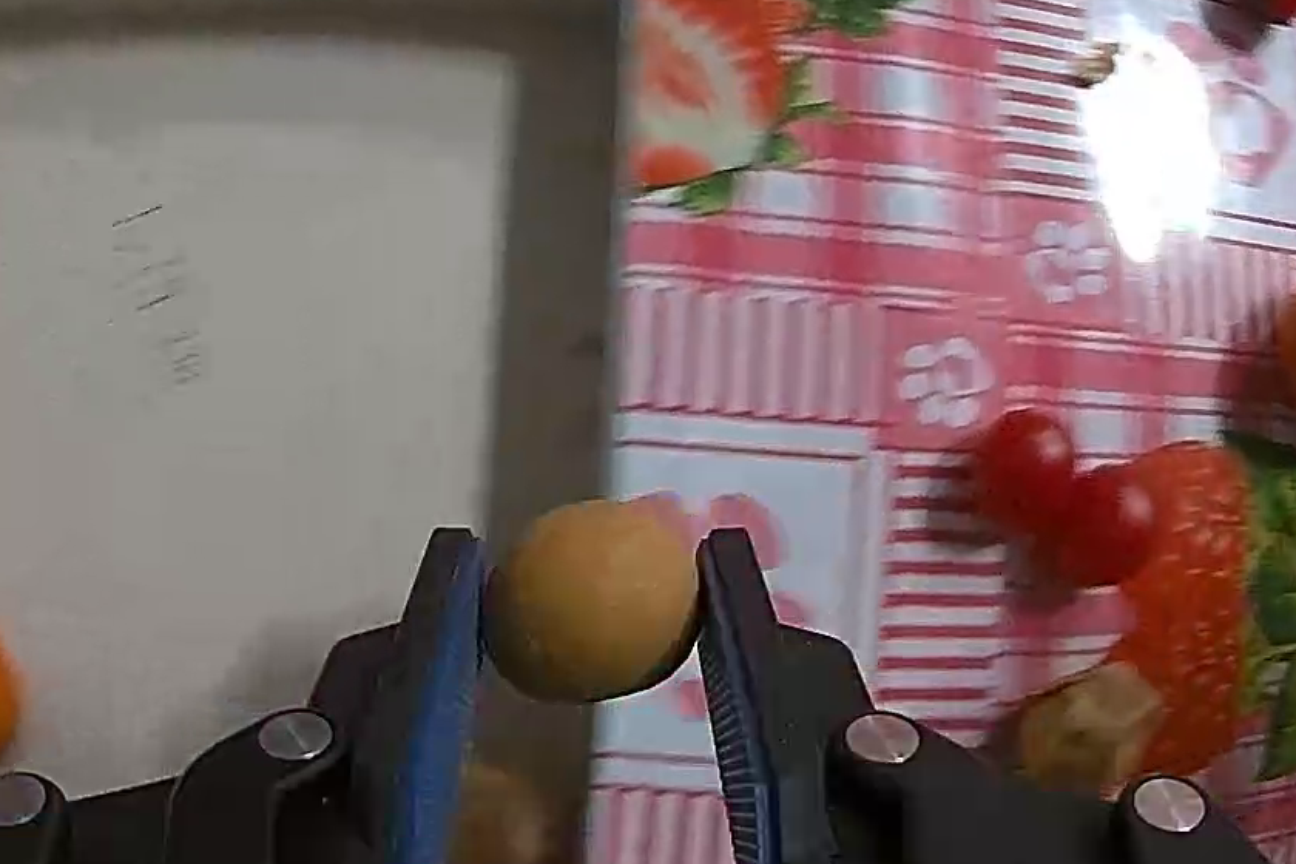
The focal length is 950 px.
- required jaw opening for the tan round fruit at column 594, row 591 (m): 0.025
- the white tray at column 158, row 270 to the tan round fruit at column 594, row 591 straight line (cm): 12.7
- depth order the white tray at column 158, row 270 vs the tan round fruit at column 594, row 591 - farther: white tray
